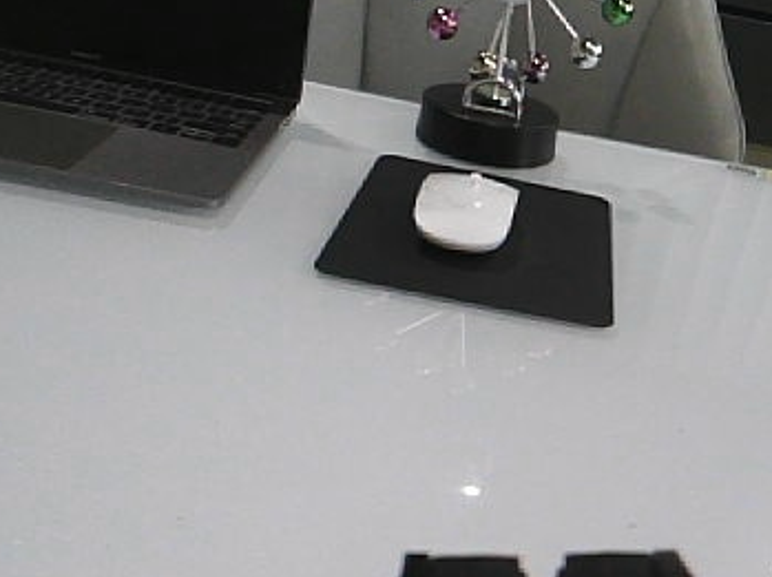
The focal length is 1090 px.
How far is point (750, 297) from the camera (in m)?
0.661
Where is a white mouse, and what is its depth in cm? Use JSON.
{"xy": [465, 213], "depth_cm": 63.3}
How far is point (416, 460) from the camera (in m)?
0.443
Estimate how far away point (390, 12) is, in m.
1.016
